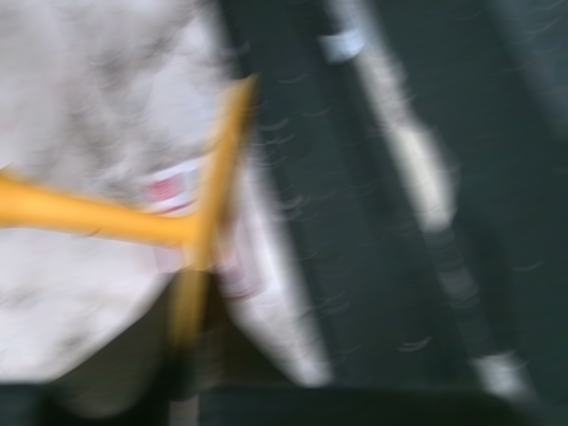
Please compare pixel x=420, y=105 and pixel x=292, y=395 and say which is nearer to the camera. pixel x=292, y=395
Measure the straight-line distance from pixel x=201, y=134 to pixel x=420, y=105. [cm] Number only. 10.5
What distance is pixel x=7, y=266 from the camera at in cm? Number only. 29.0
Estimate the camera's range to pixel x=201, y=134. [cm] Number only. 28.6
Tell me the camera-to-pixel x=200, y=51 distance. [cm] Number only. 29.7
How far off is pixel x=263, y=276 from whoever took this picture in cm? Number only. 26.4
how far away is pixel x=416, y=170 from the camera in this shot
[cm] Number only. 25.9
